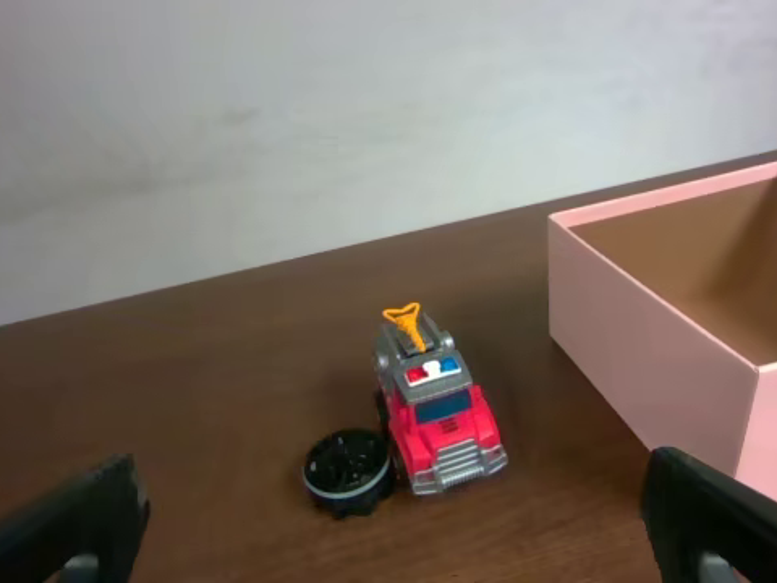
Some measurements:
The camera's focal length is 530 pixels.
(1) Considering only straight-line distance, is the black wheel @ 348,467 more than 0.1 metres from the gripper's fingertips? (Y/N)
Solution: Y
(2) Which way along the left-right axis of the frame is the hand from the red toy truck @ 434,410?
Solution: left
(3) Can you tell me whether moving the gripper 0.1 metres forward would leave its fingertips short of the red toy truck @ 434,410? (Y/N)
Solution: Y
